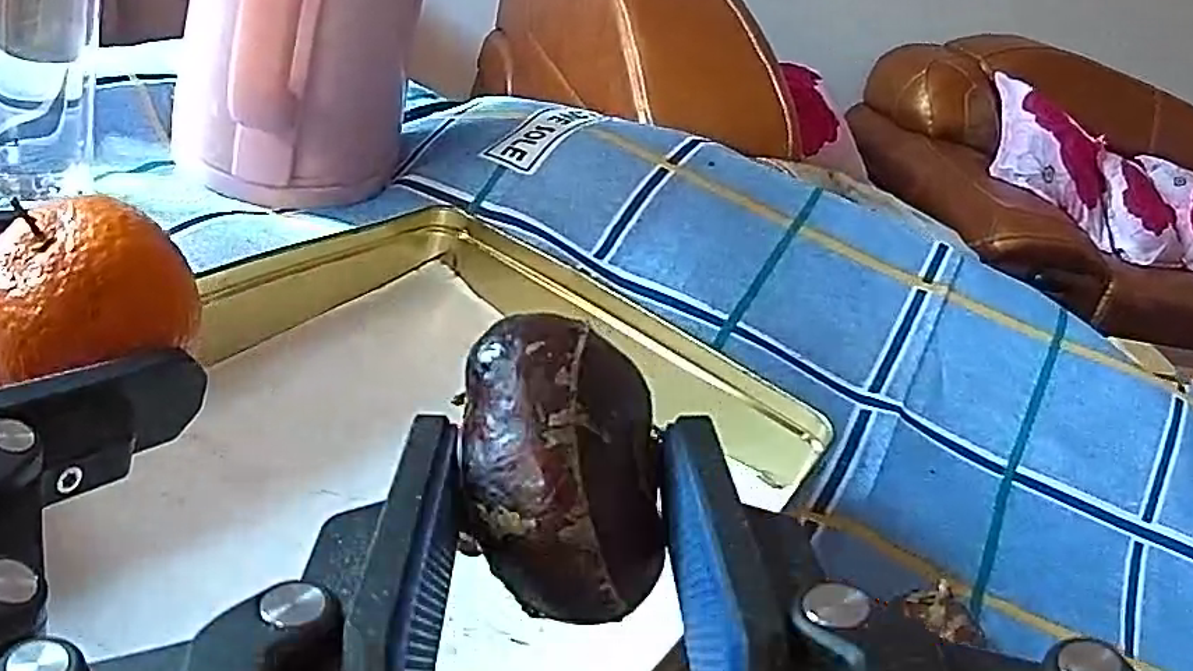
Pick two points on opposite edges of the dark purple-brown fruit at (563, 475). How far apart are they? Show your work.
Physical size ≈ 4.2 cm
Edge pixels: (563, 315), (563, 622)
Size in the image = 622 - 315 = 307 px
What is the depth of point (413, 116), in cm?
57.8
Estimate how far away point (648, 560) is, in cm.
10.7
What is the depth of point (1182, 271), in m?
2.138
